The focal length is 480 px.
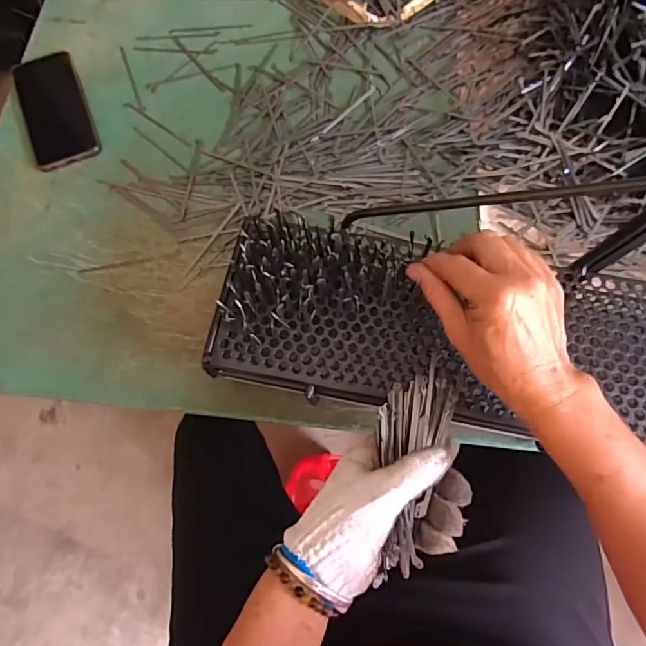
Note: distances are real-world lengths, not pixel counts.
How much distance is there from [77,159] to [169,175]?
4.41 inches

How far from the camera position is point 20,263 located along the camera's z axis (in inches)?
20.91

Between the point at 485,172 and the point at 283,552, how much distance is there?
44.2 centimetres

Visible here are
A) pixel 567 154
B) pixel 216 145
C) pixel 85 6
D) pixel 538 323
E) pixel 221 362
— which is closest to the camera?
pixel 538 323

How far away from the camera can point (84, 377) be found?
0.489 m

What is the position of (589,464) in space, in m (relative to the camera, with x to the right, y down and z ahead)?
(0.162, 0.085, 0.295)

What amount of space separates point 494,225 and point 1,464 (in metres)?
1.122

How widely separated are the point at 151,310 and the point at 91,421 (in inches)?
27.65

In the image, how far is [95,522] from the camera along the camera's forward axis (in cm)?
103.9

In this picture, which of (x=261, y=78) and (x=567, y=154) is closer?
(x=567, y=154)

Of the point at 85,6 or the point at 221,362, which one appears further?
the point at 85,6

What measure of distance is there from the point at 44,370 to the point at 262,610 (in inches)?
13.02

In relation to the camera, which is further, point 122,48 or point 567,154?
point 122,48

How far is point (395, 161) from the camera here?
0.548 metres

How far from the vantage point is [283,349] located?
0.400 metres

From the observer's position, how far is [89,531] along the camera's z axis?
1.035 m

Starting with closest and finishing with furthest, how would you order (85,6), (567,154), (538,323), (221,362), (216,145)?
(538,323)
(221,362)
(567,154)
(216,145)
(85,6)

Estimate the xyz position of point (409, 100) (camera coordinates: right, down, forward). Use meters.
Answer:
(0.107, -0.274, 0.576)

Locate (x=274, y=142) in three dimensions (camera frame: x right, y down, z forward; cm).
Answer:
(-5.7, -21.4, 55.7)

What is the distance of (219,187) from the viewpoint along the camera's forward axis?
55.0 centimetres

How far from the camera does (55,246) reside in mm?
536

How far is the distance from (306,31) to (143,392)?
1.625ft

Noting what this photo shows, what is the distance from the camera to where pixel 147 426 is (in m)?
1.067
